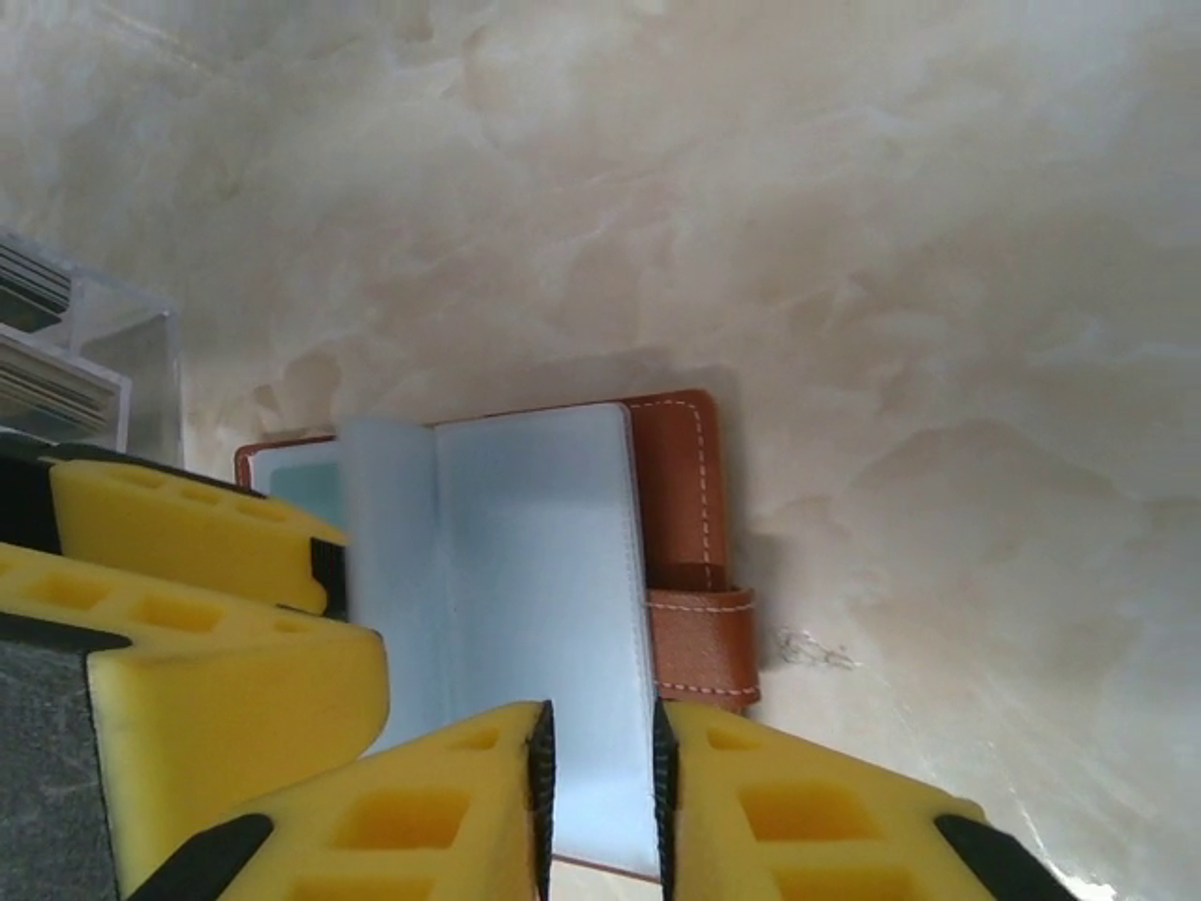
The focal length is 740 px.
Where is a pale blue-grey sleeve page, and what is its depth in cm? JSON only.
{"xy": [539, 496], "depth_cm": 16.1}
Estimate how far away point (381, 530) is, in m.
0.157
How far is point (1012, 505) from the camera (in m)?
0.130
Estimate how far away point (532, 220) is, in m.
0.181
